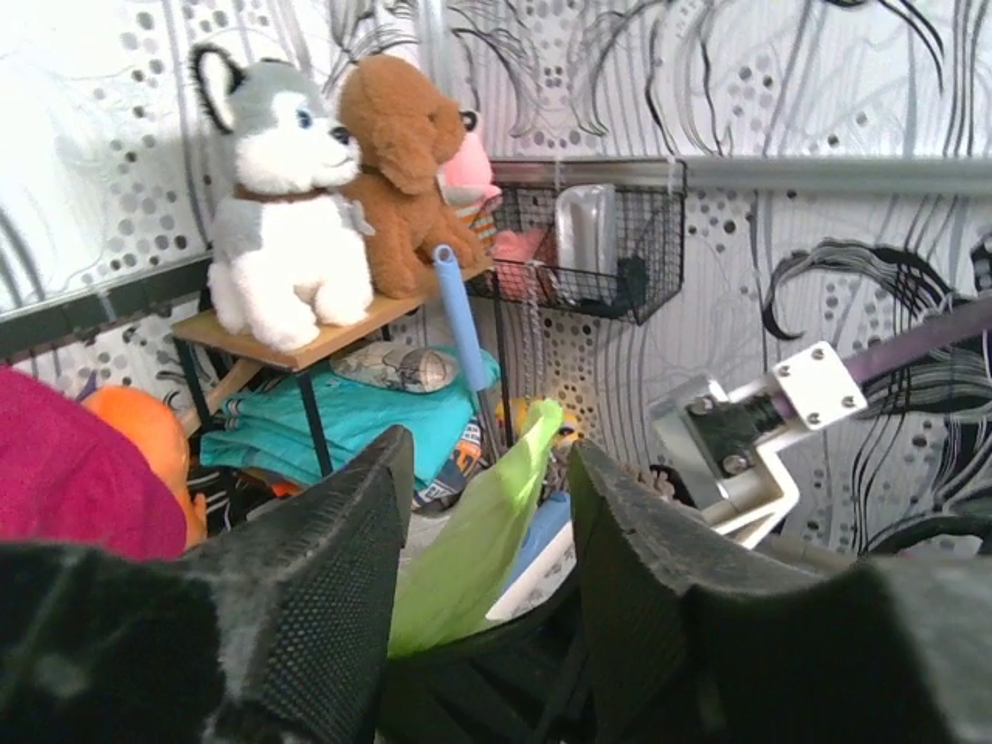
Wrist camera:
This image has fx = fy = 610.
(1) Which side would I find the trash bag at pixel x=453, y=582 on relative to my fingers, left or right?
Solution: left
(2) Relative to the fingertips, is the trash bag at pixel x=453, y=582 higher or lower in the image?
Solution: lower
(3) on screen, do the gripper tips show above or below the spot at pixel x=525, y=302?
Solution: below
